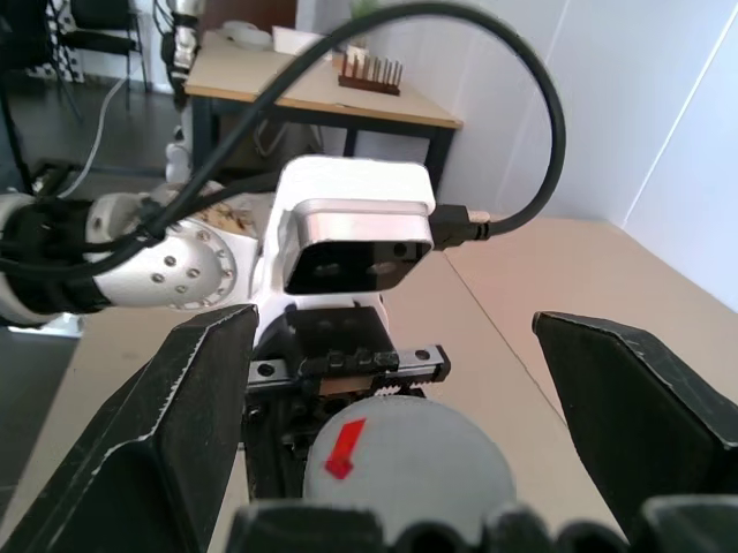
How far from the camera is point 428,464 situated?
0.319 feet

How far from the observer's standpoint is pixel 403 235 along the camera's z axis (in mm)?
131

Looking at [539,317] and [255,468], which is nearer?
[539,317]

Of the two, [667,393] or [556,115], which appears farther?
[556,115]

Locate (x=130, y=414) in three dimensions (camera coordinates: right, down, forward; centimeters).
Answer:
(-3.1, 1.8, 6.0)

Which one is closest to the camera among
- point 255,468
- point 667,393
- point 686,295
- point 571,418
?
point 667,393

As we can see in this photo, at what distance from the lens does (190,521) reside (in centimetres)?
6.4

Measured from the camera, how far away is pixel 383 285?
158mm

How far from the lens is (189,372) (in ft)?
0.221

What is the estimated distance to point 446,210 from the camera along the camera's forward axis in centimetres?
17.0

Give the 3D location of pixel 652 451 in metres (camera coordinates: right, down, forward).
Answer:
(0.043, 0.026, 0.068)

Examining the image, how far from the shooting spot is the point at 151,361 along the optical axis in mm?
68

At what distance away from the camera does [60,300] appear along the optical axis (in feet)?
0.732

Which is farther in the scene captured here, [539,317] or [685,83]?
[685,83]

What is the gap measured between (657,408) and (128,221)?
238 mm

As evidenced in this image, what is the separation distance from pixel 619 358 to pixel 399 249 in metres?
0.072

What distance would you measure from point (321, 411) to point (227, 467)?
0.233 feet

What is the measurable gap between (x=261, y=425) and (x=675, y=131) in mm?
817

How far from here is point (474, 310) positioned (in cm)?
52.0

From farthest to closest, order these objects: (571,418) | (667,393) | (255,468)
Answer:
1. (255,468)
2. (571,418)
3. (667,393)

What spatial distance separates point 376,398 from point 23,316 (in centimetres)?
20.7

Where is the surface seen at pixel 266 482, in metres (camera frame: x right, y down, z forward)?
(-0.030, 0.063, 0.138)

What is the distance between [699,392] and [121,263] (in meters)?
0.173
